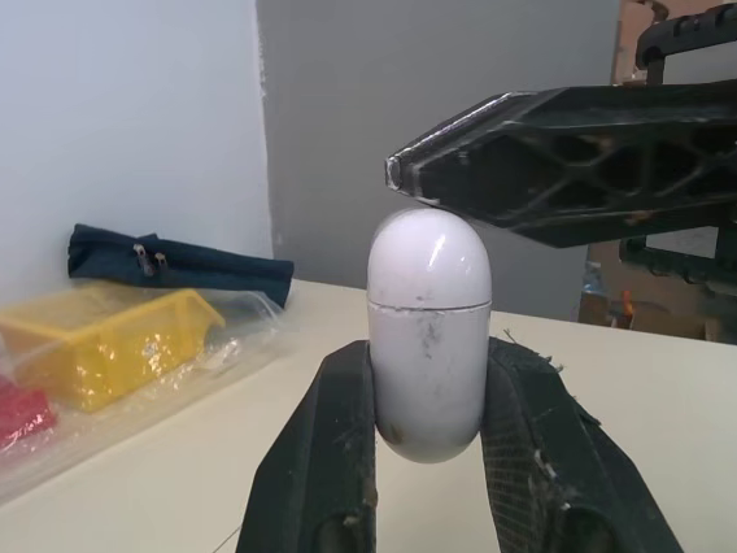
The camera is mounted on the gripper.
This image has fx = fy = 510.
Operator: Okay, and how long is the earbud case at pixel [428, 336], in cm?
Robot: roughly 4.2 cm
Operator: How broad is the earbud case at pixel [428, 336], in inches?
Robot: roughly 0.8 in
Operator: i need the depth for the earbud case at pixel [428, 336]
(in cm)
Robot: roughly 7.8 cm
